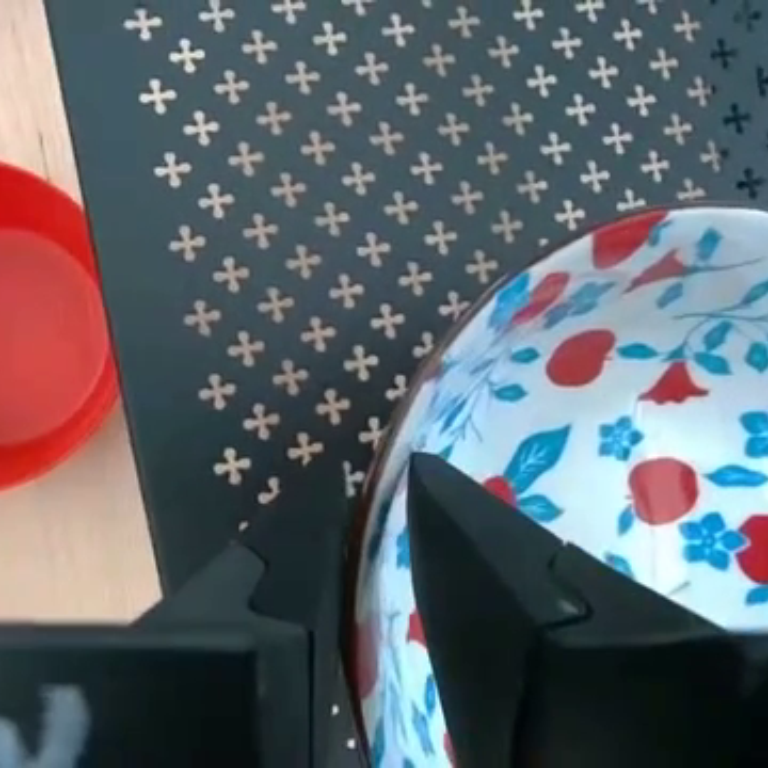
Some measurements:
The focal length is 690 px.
How far in the gripper's pointing direction does the floral bowl at (692,446) lie beyond the fingertips? I need it in cm. Use a full sentence.
Answer: Moving straight along its axis, the tool tip reaches the level of the floral bowl at (692,446) after 3.9 centimetres.
Left/right offset of the floral bowl at (692,446) with respect to the end effector? I need it in cm. Use a full sentence.
Answer: The lateral offset of the floral bowl at (692,446) from the gripper fingertips is 7.3 centimetres to the right.
